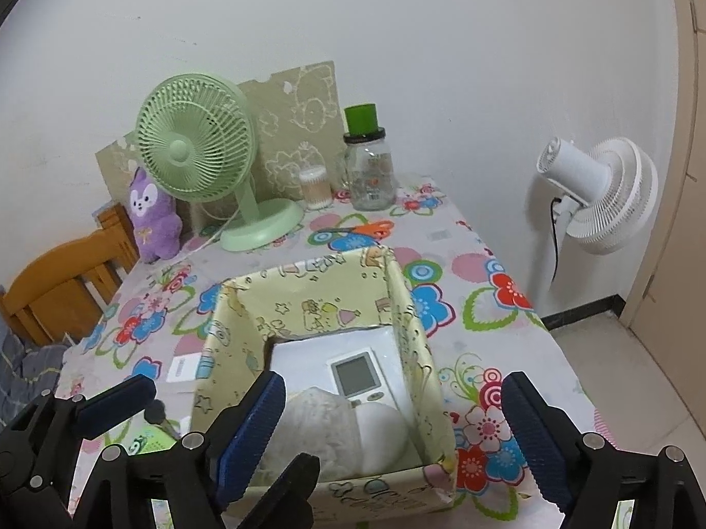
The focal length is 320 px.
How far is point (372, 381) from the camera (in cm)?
24.9
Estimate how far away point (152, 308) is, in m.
0.41
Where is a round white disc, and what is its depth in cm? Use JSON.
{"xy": [382, 430], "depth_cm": 18.7}
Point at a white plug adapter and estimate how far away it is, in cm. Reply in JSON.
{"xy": [182, 368], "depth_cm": 28.2}
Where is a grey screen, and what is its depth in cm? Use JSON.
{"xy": [356, 373], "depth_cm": 25.5}
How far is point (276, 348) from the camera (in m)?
0.31
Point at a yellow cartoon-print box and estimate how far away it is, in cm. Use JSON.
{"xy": [323, 291], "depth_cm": 28.1}
